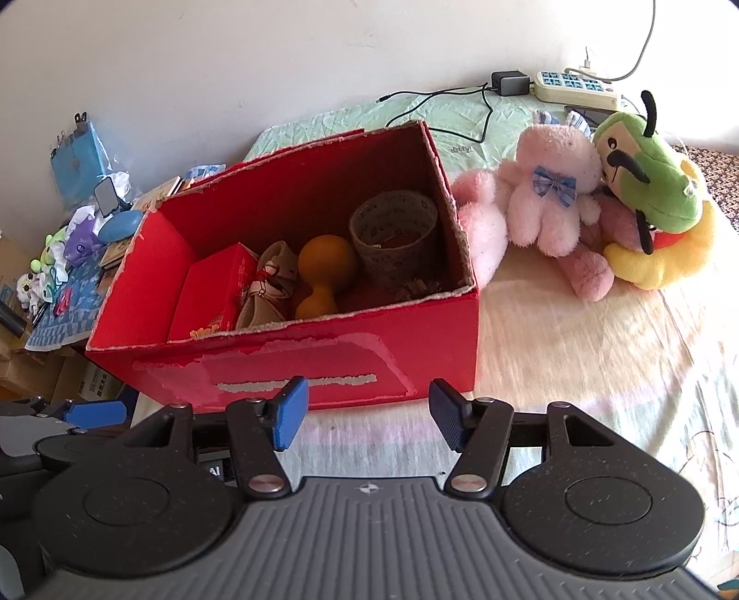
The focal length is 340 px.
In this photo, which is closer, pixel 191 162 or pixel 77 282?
pixel 77 282

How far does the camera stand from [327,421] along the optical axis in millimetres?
277

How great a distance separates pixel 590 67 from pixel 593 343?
0.603 m

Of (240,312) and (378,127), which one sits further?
(378,127)

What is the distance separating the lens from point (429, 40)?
20.46 inches

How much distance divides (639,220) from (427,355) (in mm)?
207

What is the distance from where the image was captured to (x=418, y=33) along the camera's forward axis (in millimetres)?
508

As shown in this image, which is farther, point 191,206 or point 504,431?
point 191,206

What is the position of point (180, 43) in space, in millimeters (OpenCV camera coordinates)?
(-407, -547, 495)

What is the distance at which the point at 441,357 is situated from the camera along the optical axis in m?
0.211

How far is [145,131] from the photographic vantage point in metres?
0.660

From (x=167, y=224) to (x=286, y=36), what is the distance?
46.9cm

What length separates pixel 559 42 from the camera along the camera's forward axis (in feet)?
1.538

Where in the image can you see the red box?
(296, 369)

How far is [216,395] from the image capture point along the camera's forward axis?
10.08 inches

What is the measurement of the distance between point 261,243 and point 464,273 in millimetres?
280

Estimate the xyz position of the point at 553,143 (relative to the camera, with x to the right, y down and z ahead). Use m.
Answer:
(0.150, -0.129, 0.235)

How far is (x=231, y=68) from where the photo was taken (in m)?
0.563
